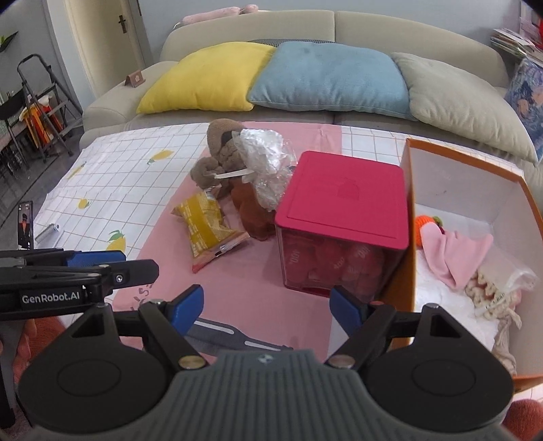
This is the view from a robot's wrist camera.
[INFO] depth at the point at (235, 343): 27 cm.
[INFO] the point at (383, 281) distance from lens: 24 cm.
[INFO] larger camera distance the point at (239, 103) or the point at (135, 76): The point at (135, 76).
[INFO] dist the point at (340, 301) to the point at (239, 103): 63 cm.
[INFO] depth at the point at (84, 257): 18 cm.
